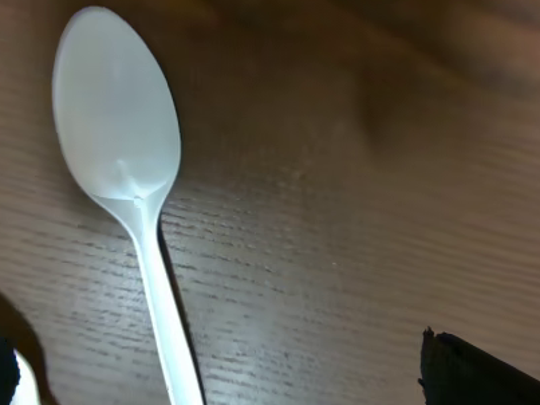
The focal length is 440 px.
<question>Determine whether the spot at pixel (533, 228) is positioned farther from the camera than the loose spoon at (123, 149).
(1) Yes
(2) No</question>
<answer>1</answer>
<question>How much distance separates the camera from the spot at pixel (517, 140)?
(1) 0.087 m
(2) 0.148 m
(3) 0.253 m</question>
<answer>2</answer>
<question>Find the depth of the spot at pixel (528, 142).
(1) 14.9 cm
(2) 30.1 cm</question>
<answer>1</answer>
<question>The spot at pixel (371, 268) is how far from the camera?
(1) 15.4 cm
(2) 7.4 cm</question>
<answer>1</answer>
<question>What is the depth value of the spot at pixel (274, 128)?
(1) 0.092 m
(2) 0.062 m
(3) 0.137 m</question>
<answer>3</answer>
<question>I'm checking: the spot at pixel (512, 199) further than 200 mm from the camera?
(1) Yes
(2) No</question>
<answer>2</answer>
